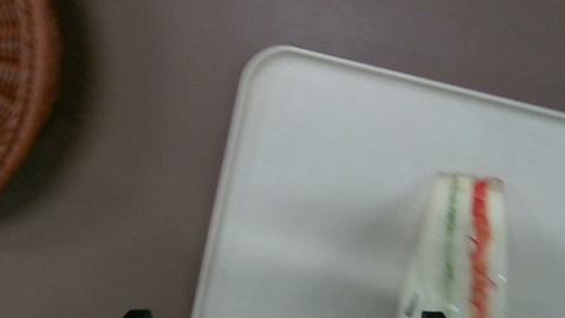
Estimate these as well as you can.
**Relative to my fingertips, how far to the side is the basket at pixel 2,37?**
0.24 metres left

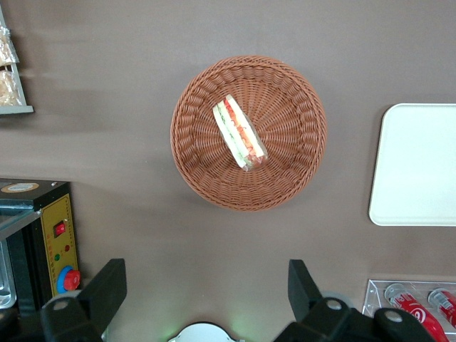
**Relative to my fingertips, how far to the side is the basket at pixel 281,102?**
0.11 metres right

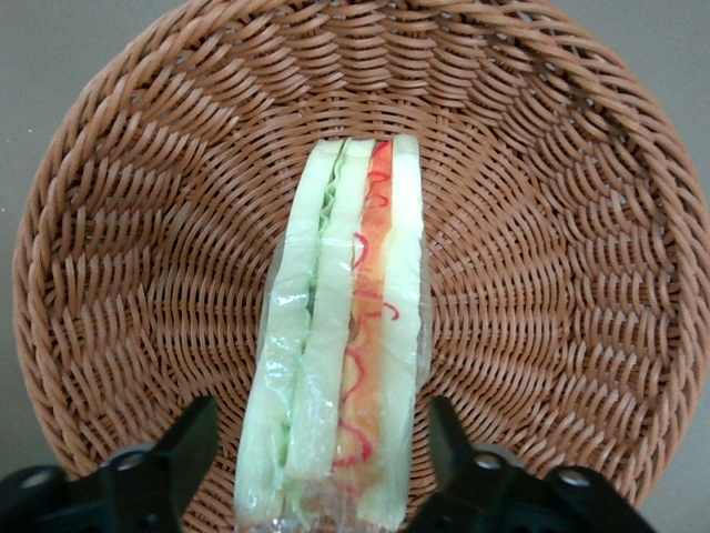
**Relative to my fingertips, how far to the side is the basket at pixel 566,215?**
0.11 metres right

